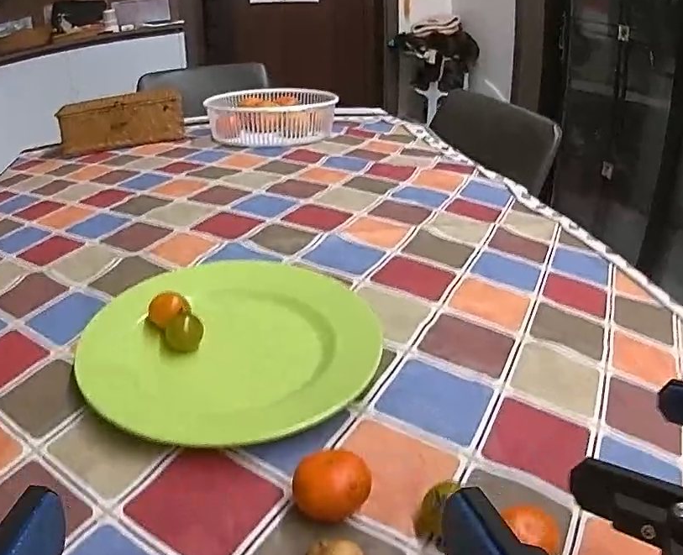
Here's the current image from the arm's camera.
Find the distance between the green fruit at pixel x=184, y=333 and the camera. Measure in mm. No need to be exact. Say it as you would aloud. three hundred fifty-three millimetres
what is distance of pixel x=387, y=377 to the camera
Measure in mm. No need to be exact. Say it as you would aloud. three hundred fifty-four millimetres
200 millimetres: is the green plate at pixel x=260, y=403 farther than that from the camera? yes
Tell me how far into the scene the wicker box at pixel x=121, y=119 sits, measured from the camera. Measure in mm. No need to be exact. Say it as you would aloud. nine hundred twenty millimetres
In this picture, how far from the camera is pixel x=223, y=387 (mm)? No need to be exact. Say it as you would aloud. three hundred thirty millimetres
